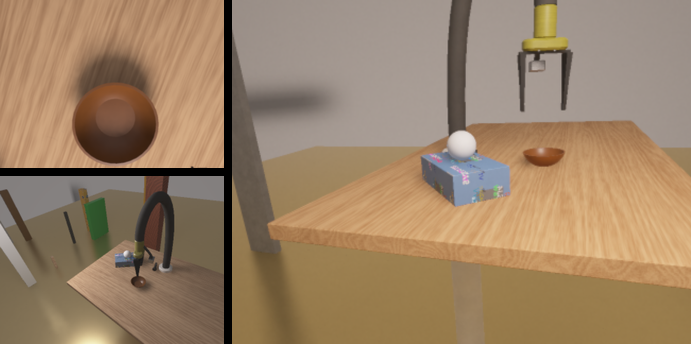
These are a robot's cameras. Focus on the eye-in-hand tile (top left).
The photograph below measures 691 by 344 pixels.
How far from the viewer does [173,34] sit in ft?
0.67

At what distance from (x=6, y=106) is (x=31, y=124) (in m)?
0.04

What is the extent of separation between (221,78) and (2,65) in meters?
0.28

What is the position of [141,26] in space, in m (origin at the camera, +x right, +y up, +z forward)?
(0.037, 0.072, 0.204)

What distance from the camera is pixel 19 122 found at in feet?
0.73

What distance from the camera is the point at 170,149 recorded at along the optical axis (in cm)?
22.1

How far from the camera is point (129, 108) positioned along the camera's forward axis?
0.696ft

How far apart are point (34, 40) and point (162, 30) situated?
160mm

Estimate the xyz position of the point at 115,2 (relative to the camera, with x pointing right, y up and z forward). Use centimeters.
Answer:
(0.4, 9.8, 20.1)

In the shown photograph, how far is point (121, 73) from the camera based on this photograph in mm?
211

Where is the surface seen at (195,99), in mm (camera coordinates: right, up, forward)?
(108, -20, 213)

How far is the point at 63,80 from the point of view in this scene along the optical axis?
214 millimetres

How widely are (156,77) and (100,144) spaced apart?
110 mm

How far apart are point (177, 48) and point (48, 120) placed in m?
0.19

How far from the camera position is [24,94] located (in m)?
0.22

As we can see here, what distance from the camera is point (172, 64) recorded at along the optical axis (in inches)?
8.20

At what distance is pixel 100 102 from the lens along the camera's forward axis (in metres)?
0.21
